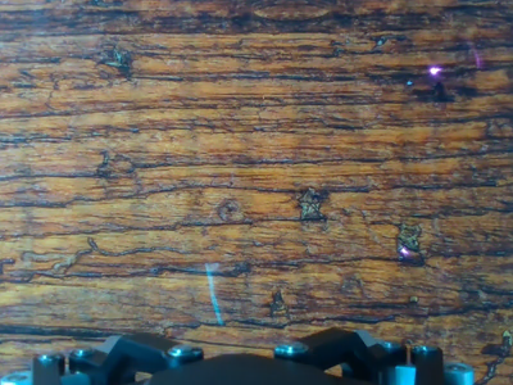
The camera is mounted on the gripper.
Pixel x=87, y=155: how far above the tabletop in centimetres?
~0.0 cm.
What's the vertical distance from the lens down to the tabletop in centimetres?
~42.6 cm.
